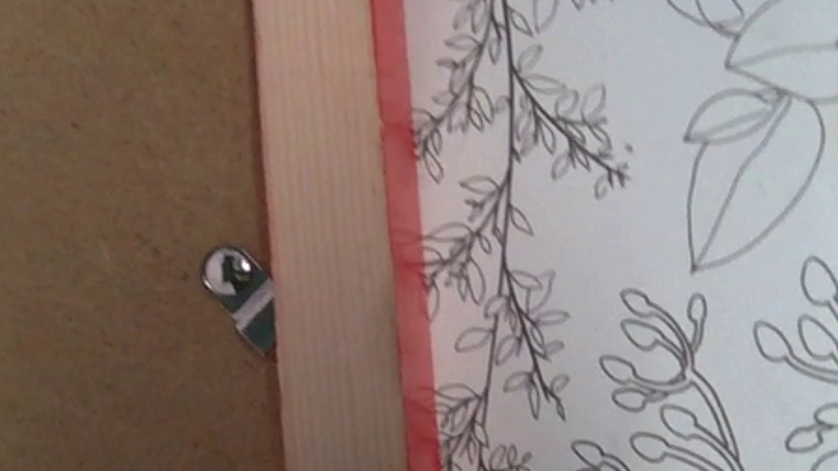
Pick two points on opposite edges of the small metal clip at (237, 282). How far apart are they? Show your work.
Real size ≈ 1.5 cm
Edge pixels: (214, 249), (274, 333)
Apparent size = √((274 − 214)² + (333 − 249)²) = 103 px
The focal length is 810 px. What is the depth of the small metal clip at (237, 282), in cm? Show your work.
Distance = focal length × real size / apparent size = 810 × 1.5 / 103 = 11.8 cm
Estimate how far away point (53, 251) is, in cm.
12.5
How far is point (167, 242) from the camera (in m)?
0.121
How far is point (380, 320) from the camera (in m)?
0.110
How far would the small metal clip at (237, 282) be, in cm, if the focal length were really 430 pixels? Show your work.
Distance = focal length × real size / apparent size = 430 × 1.5 / 103 = 6.3 cm
